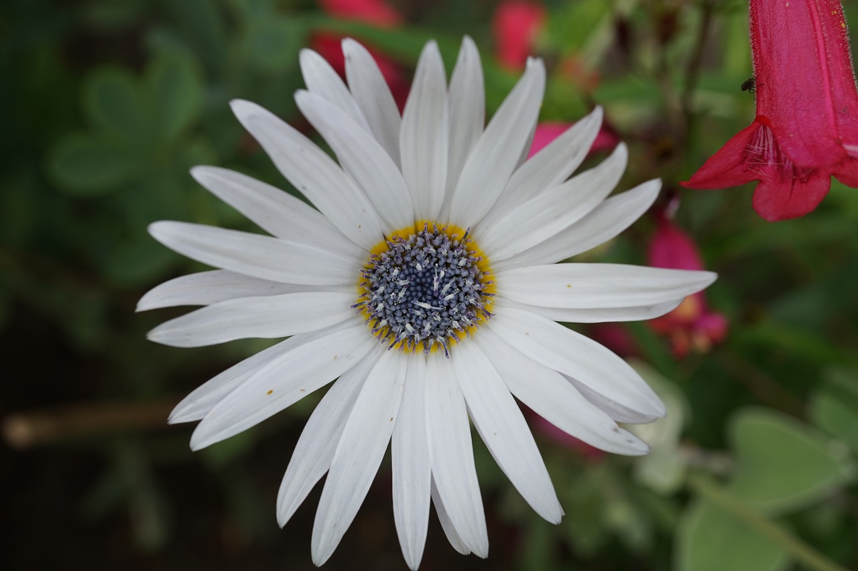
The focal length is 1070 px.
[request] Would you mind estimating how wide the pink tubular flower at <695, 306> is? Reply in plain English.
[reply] 9 mm, roughly.
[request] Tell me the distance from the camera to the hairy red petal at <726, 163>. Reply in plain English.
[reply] Close to 122 mm.
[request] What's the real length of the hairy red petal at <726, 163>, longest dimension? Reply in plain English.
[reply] Maybe 11 mm.
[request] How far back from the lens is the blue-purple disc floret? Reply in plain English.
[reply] Somewhere near 158 mm.
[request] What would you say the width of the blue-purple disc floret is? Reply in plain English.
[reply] I'd estimate 18 mm.
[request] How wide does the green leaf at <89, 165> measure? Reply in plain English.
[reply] 11 mm, roughly.
